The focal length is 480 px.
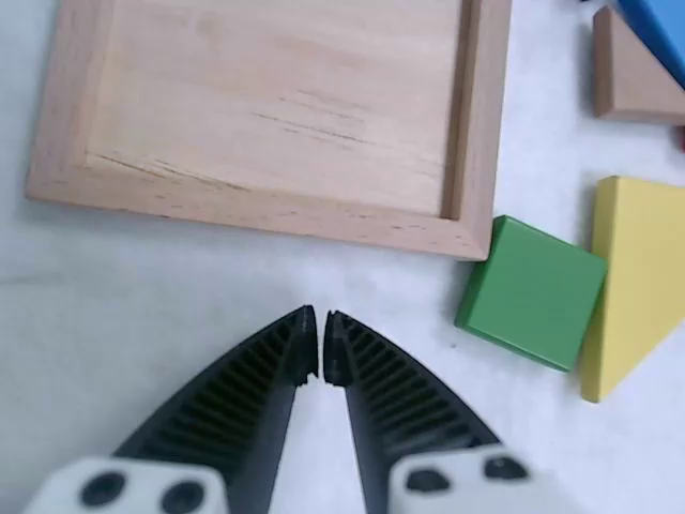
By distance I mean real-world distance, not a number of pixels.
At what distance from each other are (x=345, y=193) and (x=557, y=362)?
0.259 feet

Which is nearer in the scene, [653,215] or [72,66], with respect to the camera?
[72,66]

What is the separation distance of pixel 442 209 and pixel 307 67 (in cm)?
5.6

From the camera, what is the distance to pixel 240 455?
8.1 centimetres

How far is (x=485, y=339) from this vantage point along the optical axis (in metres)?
0.148

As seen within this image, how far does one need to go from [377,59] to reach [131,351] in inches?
4.10

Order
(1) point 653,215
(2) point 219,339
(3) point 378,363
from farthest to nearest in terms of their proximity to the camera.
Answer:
(1) point 653,215 > (2) point 219,339 > (3) point 378,363

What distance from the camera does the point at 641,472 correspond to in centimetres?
15.4

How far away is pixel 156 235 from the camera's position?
12.7cm

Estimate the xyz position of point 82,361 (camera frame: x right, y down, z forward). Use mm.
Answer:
(-70, 27, 124)

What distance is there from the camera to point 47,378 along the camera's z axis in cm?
12.1

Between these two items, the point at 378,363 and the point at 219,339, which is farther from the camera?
the point at 219,339

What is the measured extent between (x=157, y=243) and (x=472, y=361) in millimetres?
95

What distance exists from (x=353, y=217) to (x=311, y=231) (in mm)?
13

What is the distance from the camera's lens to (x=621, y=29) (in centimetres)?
15.3

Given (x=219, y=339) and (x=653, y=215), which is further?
(x=653, y=215)

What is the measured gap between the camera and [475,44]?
0.144 metres

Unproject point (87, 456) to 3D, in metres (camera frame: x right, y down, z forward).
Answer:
(-0.069, 0.051, 0.123)

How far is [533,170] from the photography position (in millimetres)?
147

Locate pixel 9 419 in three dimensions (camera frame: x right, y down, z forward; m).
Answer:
(-0.086, 0.040, 0.119)

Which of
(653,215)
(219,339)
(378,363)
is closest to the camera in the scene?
(378,363)

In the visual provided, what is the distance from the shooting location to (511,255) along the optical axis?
5.50 inches
